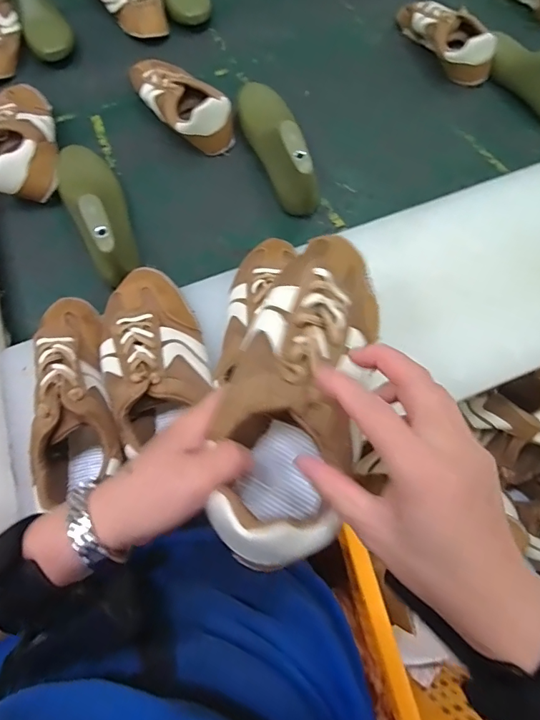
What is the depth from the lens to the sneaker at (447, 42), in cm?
76.0
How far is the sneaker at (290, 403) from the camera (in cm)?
30.0
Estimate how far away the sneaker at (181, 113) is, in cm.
71.0
